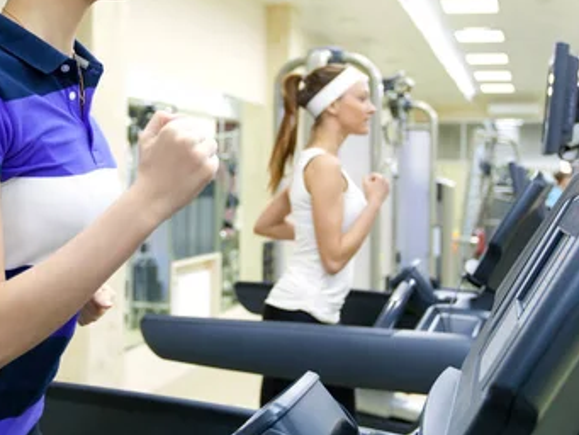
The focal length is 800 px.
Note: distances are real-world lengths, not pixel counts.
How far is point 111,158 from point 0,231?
29 cm

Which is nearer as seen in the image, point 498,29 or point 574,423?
point 574,423

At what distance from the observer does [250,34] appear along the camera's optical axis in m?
6.97

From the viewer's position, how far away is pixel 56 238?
0.93 metres

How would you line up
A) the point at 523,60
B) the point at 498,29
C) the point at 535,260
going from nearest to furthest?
the point at 535,260 → the point at 498,29 → the point at 523,60

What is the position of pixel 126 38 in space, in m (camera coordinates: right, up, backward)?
(-0.97, 1.07, -4.68)

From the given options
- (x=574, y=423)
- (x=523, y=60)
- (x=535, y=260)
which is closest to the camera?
(x=574, y=423)

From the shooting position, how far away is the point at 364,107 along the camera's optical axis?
271 cm

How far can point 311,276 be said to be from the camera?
2490mm

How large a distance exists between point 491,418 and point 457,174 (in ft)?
57.6

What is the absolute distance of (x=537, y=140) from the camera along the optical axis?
19.6 m

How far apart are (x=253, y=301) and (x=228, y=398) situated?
1.94 m

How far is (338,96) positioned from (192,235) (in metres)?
3.23

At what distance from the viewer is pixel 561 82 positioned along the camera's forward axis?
2.23 metres

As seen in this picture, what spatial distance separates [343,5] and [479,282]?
5.24 m

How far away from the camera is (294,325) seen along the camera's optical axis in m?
1.59

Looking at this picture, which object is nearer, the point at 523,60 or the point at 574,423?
the point at 574,423

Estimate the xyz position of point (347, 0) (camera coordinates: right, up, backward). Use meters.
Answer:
(0.52, 1.94, -7.09)

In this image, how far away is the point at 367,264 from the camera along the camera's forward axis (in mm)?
5190

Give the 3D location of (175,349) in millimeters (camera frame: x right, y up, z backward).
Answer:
(-243, -280, -1709)

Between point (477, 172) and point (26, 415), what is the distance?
26.9ft

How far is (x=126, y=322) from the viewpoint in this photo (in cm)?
485

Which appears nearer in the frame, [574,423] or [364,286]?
[574,423]
